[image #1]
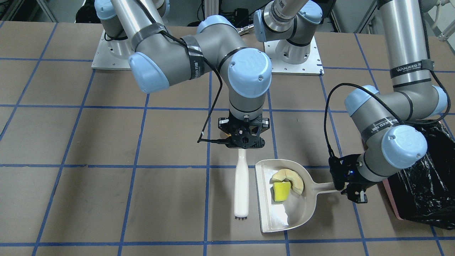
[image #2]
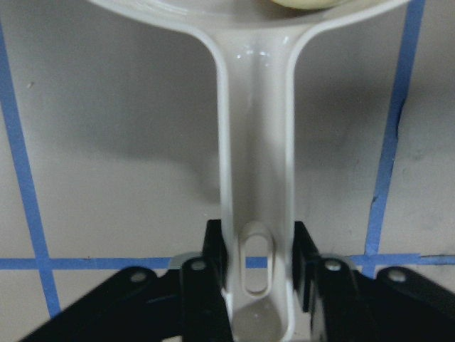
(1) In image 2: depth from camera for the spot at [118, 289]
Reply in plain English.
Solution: Along the camera's viewing axis, the spot at [118, 289] is 9.7 centimeters out.
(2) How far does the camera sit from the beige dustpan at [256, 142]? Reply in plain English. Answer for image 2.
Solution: Looking through the camera, the beige dustpan at [256, 142] is about 15.3 centimeters away.
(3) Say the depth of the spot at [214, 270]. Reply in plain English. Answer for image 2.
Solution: The depth of the spot at [214, 270] is 10.5 centimeters.
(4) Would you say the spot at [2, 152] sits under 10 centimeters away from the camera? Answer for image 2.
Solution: no
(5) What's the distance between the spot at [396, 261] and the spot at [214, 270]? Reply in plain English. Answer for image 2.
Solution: The spot at [214, 270] lies at a distance from the spot at [396, 261] of about 18.6 centimeters.
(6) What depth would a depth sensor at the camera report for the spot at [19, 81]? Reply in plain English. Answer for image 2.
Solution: The depth of the spot at [19, 81] is 19.8 centimeters.
